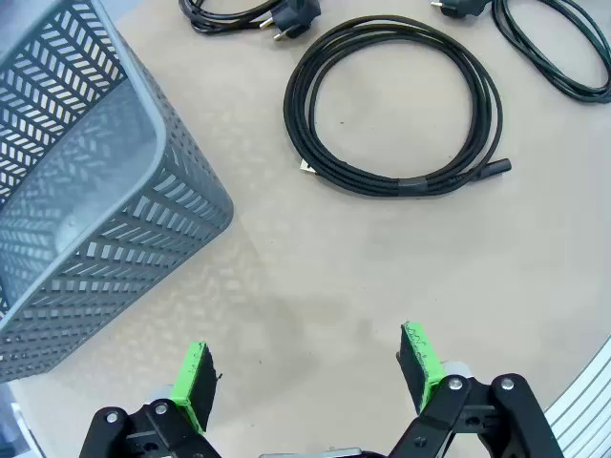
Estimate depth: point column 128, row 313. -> roughly 26.1 centimetres
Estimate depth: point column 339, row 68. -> roughly 26.8 centimetres
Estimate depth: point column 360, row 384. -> roughly 23.6 centimetres
